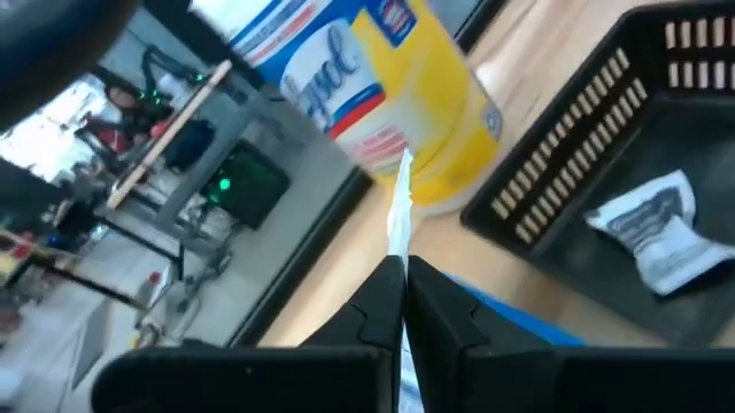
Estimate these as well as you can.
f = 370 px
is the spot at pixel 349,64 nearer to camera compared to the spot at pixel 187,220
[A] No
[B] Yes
B
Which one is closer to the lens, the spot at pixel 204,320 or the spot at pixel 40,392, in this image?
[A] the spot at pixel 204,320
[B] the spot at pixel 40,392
A
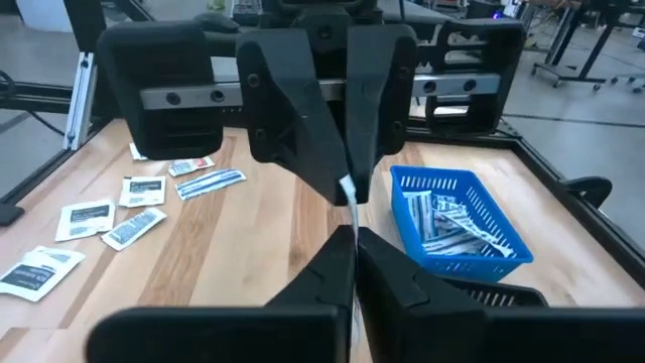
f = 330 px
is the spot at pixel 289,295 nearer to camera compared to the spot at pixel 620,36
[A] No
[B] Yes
B
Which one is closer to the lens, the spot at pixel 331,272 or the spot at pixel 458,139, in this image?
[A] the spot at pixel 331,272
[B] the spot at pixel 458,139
A
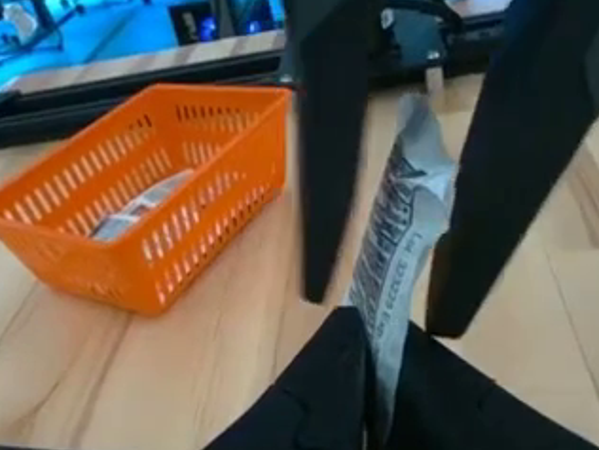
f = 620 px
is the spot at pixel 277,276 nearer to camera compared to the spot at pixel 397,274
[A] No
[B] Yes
A
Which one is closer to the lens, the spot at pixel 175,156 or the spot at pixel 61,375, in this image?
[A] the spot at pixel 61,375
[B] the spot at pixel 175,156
A
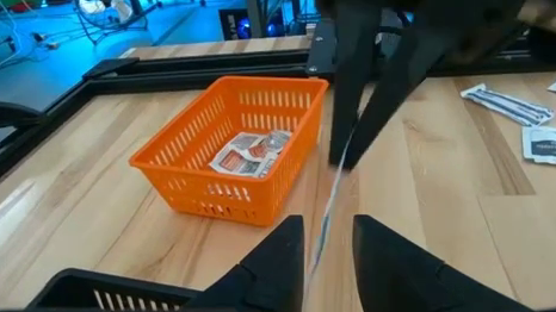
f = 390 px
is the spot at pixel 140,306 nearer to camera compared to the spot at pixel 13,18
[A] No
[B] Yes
B
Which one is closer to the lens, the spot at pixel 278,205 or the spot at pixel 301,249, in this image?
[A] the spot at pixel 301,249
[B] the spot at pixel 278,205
A
